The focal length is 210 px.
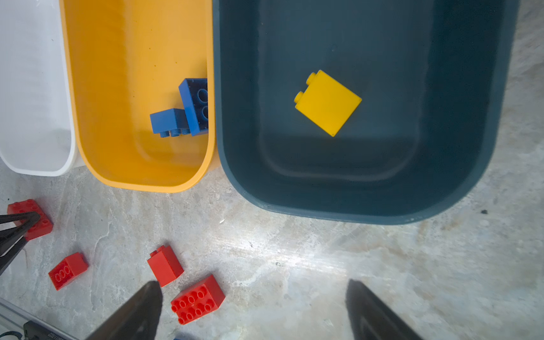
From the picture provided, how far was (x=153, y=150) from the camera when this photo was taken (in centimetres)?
25.5

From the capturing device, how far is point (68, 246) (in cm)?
33.5

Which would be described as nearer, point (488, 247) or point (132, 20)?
point (488, 247)

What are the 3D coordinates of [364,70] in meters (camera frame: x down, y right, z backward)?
(-0.078, 0.076, -0.187)

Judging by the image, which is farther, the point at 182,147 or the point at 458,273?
the point at 182,147

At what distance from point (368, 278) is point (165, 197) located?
0.794 ft

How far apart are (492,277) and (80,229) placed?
1.644ft

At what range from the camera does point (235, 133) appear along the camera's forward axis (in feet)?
0.572

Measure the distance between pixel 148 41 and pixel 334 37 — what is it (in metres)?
0.203

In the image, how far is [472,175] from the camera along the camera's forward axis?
0.410ft

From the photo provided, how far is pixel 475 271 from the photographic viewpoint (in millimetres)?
190

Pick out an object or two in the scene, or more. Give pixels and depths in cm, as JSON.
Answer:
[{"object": "yellow tub", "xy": [113, 78], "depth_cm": 23.3}, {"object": "yellow brick", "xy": [328, 101], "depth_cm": 16.9}, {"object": "teal tub", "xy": [361, 216], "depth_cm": 14.3}]

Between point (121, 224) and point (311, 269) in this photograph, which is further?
point (121, 224)

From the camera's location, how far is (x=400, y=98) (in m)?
0.183

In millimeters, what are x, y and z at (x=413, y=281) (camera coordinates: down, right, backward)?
(94, 126, -204)

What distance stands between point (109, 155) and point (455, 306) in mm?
360

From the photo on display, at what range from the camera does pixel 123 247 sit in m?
0.298

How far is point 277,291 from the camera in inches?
9.48
